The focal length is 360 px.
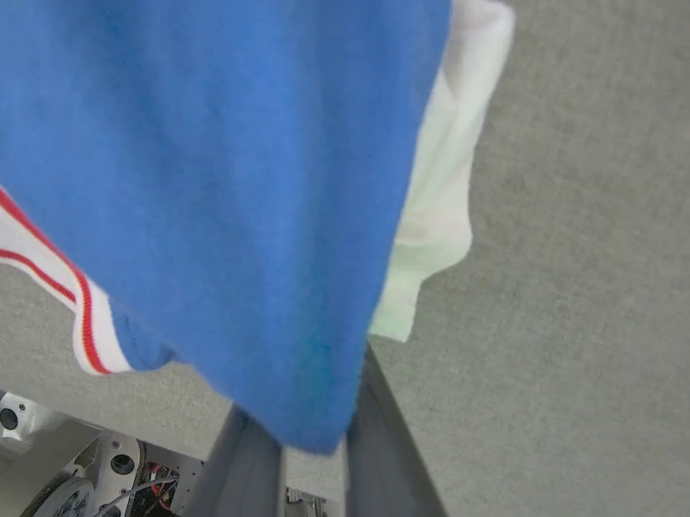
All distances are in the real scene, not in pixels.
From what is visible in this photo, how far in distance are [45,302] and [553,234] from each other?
0.198 meters

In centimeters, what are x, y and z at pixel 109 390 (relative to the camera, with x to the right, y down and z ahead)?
(-11.1, 6.3, 15.7)

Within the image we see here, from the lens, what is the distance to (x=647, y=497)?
0.523 feet

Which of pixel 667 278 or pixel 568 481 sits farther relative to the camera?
pixel 568 481

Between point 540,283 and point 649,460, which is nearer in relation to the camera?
point 540,283

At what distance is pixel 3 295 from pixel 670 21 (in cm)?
26.2

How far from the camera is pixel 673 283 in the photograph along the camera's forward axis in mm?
131

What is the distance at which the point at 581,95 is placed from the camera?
0.116m

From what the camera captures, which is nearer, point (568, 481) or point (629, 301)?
point (629, 301)

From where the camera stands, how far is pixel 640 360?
0.138 metres

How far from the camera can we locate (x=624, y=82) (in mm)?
115

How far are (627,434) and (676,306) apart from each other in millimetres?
56

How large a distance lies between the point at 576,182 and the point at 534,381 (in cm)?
7.5

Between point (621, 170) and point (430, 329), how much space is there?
3.25 inches

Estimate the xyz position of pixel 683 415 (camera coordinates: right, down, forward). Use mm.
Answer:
(134, 62, 145)

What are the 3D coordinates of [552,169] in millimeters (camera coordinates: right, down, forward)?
(68, -29, 121)

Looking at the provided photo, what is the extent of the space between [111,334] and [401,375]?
10.7 cm

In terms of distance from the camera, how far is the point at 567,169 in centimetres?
12.1

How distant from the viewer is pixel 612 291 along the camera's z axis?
13.1 centimetres

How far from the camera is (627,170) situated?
0.123m

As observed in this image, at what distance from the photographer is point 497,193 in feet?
0.398
